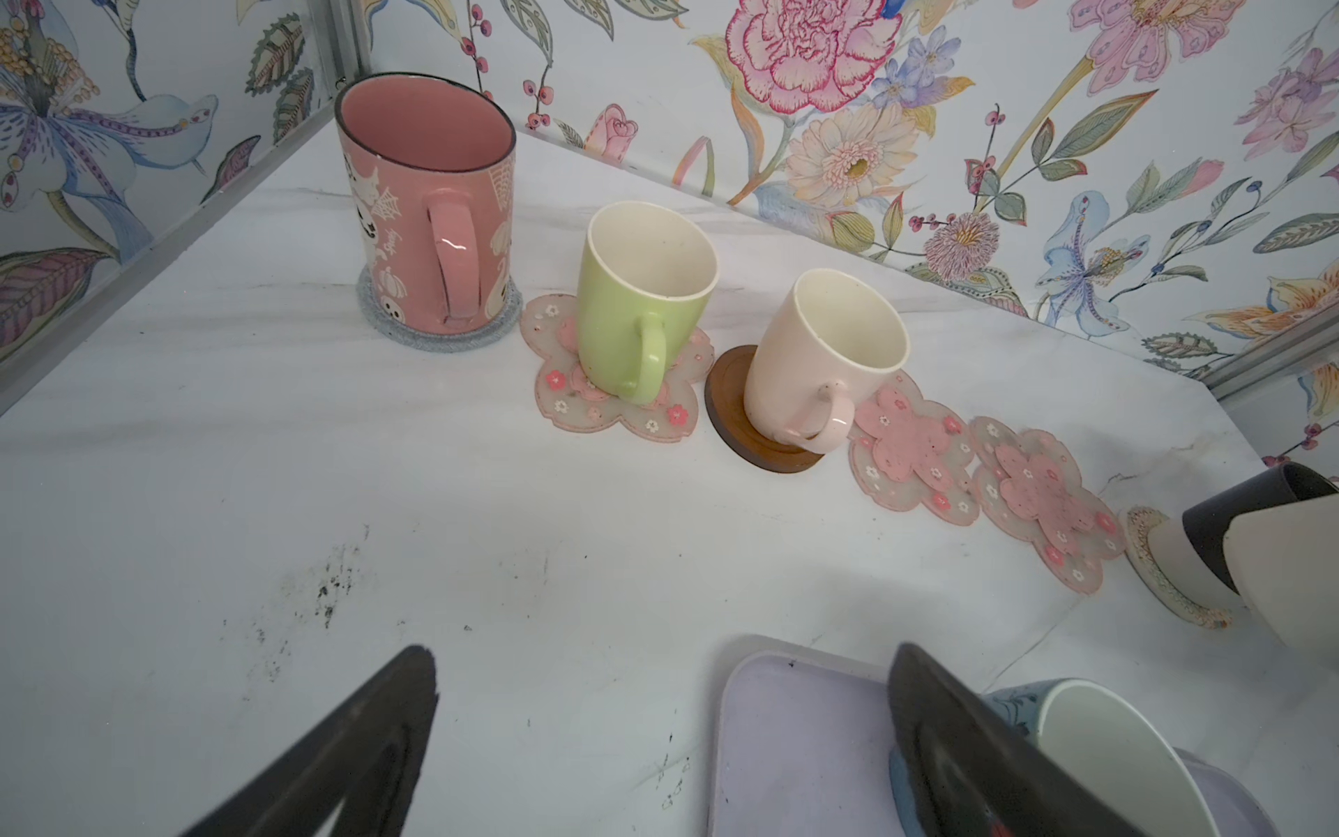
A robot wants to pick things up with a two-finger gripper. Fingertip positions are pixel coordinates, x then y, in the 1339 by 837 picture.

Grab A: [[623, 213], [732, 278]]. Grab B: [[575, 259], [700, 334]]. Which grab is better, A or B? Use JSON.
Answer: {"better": "B", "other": "slips"}

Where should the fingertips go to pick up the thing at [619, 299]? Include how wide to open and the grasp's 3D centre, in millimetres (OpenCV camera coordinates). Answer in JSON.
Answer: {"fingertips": [[573, 260], [699, 335]], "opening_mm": 90, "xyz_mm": [-16, -63, 292]}

